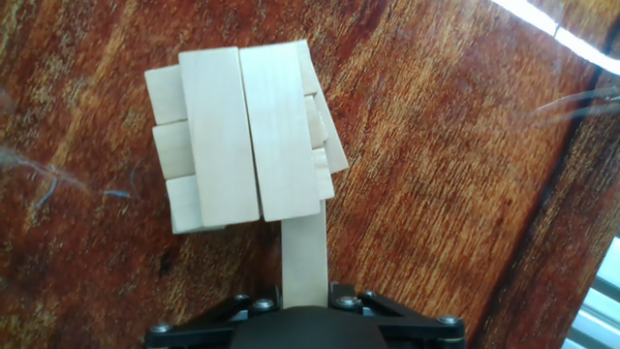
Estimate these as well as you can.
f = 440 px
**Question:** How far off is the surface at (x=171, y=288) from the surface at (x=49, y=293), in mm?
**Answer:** 78 mm

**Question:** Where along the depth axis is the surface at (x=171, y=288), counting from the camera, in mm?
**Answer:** 290 mm

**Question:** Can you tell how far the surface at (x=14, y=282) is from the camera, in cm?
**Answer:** 28.3 cm

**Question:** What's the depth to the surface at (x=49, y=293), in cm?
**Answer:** 28.5 cm

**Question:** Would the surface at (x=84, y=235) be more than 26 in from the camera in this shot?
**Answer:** No

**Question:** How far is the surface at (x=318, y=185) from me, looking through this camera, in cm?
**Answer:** 19.9 cm

